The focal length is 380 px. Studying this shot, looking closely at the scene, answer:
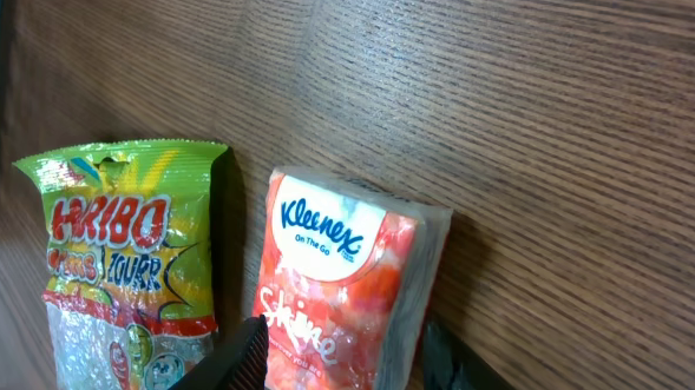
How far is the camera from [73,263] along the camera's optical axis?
0.189m

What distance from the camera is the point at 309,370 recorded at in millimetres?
114

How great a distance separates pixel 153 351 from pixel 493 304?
0.142 metres

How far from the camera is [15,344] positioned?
1.091 ft

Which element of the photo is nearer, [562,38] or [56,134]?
[562,38]

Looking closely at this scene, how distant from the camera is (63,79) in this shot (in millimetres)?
250

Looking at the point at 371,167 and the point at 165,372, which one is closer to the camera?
the point at 371,167

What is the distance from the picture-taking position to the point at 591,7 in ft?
0.318

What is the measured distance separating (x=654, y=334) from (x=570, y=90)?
6.5 cm

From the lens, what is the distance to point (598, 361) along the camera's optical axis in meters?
0.101

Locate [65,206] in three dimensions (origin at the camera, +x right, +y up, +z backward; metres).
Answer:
(-0.155, -0.006, -0.208)

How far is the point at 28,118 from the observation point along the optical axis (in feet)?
0.926

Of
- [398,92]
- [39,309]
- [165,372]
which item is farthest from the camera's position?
[39,309]

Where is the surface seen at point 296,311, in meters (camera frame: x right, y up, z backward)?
(-0.015, -0.035, -0.114)

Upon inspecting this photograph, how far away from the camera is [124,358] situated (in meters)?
0.171

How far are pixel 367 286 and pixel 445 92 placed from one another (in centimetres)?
6.4

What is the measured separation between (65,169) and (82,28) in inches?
3.64

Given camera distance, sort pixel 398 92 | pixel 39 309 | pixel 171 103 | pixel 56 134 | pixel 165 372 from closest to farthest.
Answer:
pixel 398 92 < pixel 165 372 < pixel 171 103 < pixel 56 134 < pixel 39 309

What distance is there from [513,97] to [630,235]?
46 mm

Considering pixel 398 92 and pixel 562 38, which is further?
pixel 398 92

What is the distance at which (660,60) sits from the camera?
0.091 m

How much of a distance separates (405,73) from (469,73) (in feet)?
0.068

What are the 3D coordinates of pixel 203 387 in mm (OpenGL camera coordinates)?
(-23, -30, -60)
